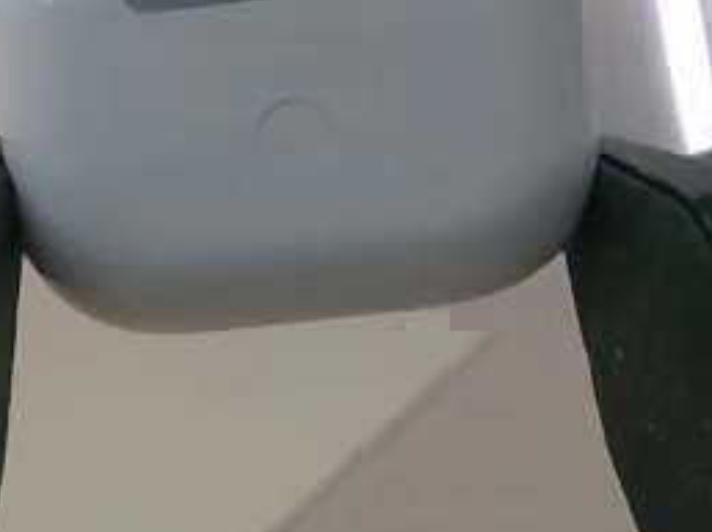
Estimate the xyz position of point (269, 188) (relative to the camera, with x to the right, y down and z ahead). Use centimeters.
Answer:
(-0.7, -0.6, 8.7)

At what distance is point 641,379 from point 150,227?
0.129 ft

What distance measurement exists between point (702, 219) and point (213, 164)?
3.6 cm

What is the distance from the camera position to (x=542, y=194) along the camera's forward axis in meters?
0.090

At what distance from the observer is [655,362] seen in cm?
8.6

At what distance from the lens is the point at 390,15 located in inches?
3.30

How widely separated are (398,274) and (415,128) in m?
0.013

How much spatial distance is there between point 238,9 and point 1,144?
0.026 meters

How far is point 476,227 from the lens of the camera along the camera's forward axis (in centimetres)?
9.0

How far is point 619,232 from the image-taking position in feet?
0.300

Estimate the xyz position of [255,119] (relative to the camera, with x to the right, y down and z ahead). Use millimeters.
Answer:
(-8, -12, 85)

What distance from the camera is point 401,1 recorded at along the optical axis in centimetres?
8.3

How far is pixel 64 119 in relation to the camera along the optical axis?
0.084m

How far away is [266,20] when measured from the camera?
3.28 inches

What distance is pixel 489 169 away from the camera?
8.8 cm

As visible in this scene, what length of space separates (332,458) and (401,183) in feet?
1.324

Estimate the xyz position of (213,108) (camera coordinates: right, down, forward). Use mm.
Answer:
(-11, -12, 84)
